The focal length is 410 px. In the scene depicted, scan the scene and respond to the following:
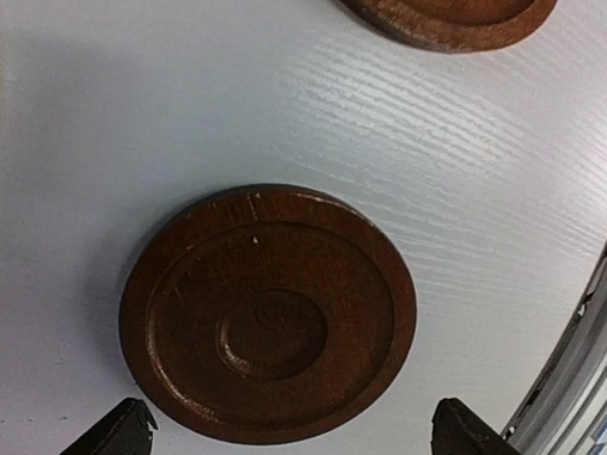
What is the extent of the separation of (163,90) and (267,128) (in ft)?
0.116

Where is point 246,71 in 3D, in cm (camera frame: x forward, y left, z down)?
(12.0, 1.8, -4.9)

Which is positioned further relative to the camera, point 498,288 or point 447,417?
point 498,288

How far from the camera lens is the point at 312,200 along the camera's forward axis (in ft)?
0.423

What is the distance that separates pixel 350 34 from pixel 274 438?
0.517 feet

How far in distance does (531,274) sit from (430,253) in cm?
5.8

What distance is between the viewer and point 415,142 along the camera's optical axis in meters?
0.137

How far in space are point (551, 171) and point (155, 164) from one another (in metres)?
0.156

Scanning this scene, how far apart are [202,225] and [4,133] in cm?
7.8

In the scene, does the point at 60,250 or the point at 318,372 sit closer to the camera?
the point at 60,250

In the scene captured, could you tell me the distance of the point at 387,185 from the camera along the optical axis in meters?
0.140

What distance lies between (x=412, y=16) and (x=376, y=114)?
0.115ft

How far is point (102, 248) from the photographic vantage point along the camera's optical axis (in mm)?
130

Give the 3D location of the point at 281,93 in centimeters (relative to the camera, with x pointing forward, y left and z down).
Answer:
(12.4, 0.7, -4.2)

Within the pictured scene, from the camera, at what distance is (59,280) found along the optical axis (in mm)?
130

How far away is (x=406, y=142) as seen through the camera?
136mm

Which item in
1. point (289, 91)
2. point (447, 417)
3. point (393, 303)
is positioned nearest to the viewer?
point (447, 417)

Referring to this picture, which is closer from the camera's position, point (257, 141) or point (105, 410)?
point (257, 141)

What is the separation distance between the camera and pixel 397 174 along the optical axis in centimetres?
14.0

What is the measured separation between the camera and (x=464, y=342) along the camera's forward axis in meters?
0.171

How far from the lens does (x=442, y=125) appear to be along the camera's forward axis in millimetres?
137

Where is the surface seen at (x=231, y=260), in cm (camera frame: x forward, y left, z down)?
(13.1, 2.4, 1.1)

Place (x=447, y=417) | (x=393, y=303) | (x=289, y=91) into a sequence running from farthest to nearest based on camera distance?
(x=393, y=303), (x=289, y=91), (x=447, y=417)
